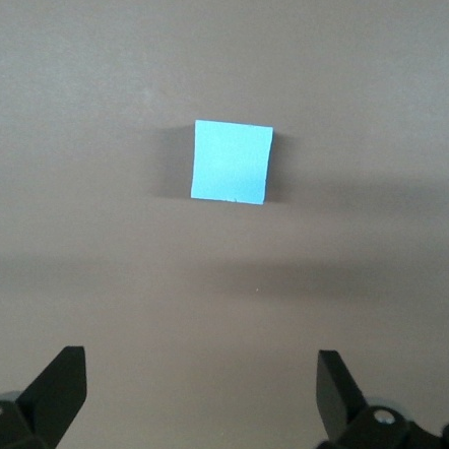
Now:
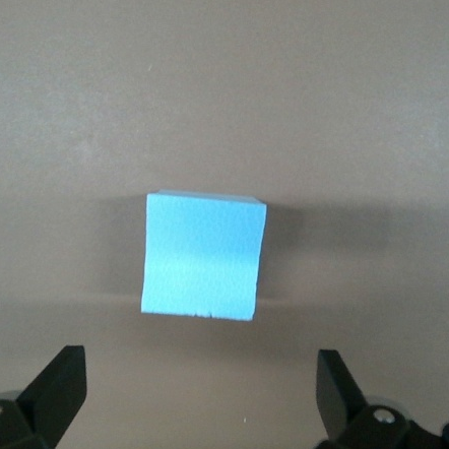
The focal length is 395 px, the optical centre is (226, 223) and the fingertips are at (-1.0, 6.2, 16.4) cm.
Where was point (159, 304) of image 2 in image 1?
[203, 192]
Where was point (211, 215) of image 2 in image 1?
[237, 134]
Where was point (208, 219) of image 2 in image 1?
[235, 137]
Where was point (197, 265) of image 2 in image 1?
[227, 167]
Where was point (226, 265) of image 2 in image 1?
[246, 168]
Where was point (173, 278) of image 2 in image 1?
[211, 176]
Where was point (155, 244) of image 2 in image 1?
[201, 153]
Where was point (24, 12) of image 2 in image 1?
out of view
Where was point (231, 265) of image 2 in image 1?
[249, 168]
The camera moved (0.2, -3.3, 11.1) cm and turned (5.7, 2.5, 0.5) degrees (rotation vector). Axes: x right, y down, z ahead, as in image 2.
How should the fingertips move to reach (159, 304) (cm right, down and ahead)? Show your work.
In image 1: (203, 192)
Lens distortion: small
Without the rotation = (203, 192) rotated by (-5.7, -2.5, -0.5) degrees = (186, 232)
Disparity in y = 232 - 304 = -72 px
Pixels from centre = 232 - 223 = 9 px
Depth = (focal length * move down - pixels from centre * move ahead) / disparity = (395 * (-3.3) - 9 * 11.1) / (-72) = (-1303.5 - 99.9) / (-72) = -1403.4 / (-72) = 19.5 cm
Right of the camera = (x - centre x) * depth / focal length = (159 - 226) * 19.5 / 395 = -3.3 cm
Down from the camera = (y - centre y) * depth / focal length = (304 - 223) * 19.5 / 395 = 4.0 cm
Offset = (right, down, depth) - fingertips = (-3.3, 4.0, 19.5) - (-1.0, 6.2, 16.4) = (-2.3, -2.2, 3.1) cm
Between the fingers? no
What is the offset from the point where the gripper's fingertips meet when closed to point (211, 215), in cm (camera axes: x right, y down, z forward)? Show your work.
In image 1: (237, 134)
Lens distortion: small
Without the rotation = (237, 134) rotated by (-5.7, -2.5, -0.5) degrees = (219, 175)
Disparity in y = 175 - 215 = -40 px
Pixels from centre = 175 - 223 = -48 px
Depth = (focal length * move down - pixels from centre * move ahead) / disparity = (395 * (-3.3) - (-48) * 11.1) / (-40) = (-1303.5 - (-532.8)) / (-40) = -770.7 / (-40) = 19.3 cm
Right of the camera = (x - centre x) * depth / focal length = (211 - 226) * 19.3 / 395 = -0.7 cm
Down from the camera = (y - centre y) * depth / focal length = (215 - 223) * 19.3 / 395 = -0.4 cm
Offset = (right, down, depth) - fingertips = (-0.7, -0.4, 19.3) - (-1.0, 6.2, 16.4) = (0.3, -6.6, 2.9) cm
Between the fingers? no
